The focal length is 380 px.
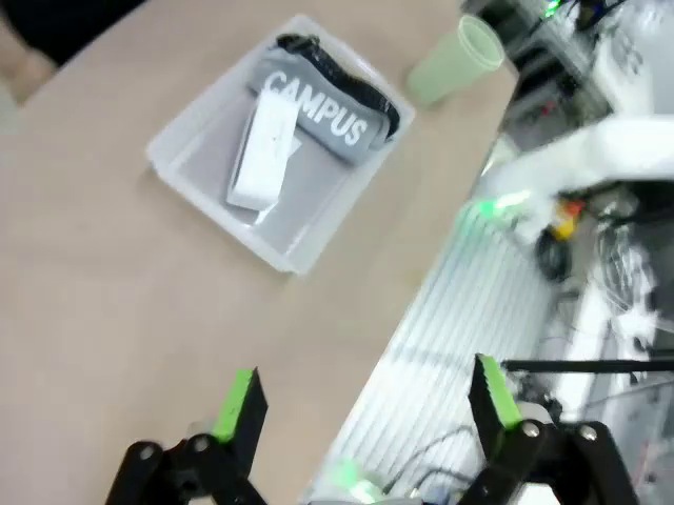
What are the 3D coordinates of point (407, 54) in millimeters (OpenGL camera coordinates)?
(125, 364, -606)

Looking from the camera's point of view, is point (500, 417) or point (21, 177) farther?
point (21, 177)

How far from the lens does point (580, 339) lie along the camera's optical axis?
804 mm

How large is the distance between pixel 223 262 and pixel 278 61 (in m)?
0.253

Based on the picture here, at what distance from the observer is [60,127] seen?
1.195 feet

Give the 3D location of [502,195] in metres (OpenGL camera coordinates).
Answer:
(0.377, 0.143, -0.805)

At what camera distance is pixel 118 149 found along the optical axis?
15.60 inches

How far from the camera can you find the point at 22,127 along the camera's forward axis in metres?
0.340

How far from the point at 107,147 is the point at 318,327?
1.141ft

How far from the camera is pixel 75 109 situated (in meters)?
0.374

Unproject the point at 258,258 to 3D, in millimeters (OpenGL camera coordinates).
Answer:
(-95, 0, -457)

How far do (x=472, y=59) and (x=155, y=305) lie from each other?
20.12 inches

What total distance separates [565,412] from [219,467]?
3.086ft

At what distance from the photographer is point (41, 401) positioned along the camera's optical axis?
0.316 meters

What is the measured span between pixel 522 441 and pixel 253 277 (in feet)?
1.287

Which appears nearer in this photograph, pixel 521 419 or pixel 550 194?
pixel 521 419

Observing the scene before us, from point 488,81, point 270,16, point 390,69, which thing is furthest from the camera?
point 488,81

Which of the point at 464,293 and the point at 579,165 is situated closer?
the point at 579,165

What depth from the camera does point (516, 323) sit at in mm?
842

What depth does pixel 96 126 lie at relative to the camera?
0.386 metres

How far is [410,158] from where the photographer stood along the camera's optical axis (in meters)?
0.576

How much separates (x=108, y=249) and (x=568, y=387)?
37.62 inches

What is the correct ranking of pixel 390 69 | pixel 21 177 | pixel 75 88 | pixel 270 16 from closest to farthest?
pixel 21 177, pixel 75 88, pixel 270 16, pixel 390 69
